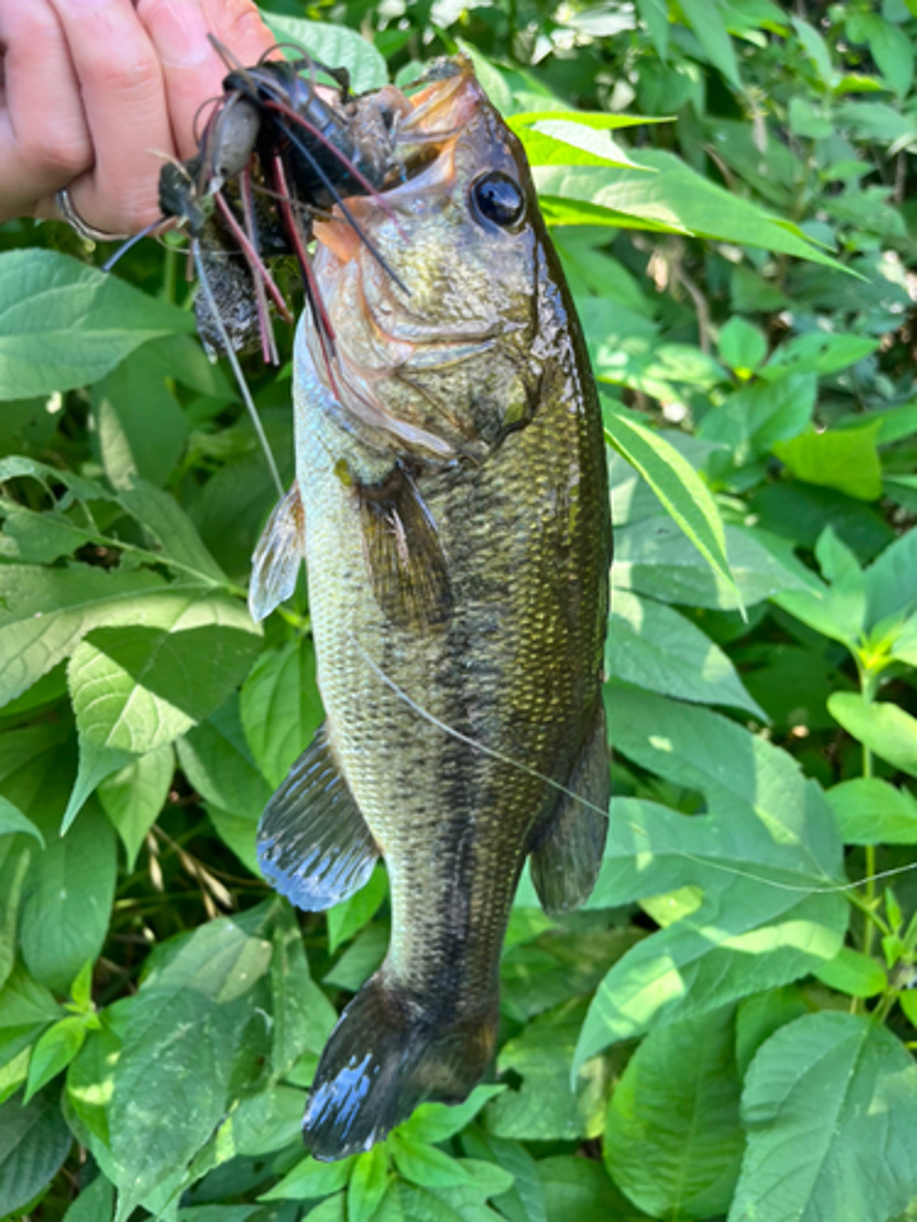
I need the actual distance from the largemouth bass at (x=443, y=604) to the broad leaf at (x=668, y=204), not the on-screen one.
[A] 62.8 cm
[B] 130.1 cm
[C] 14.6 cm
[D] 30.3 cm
[C]
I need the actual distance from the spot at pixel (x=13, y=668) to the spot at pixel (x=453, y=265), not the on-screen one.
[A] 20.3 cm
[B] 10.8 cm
[A]
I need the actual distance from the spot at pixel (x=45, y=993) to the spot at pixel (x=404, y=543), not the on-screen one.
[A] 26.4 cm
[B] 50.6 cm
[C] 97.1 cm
[A]
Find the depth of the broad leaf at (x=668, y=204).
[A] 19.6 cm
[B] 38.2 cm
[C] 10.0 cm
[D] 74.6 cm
[B]
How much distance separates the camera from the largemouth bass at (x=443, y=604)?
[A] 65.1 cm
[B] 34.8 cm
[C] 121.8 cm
[B]
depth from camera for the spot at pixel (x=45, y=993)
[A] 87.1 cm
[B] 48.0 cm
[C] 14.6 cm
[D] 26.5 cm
[B]
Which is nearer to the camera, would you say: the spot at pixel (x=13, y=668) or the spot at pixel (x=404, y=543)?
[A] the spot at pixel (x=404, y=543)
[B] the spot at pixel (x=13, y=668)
[A]
